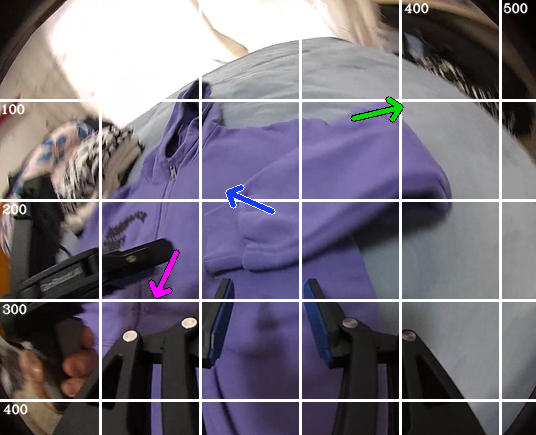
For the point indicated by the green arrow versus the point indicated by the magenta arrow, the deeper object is the point indicated by the green arrow.
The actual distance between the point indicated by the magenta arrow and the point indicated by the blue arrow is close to 15 cm.
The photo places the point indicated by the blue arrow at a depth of 24 cm.
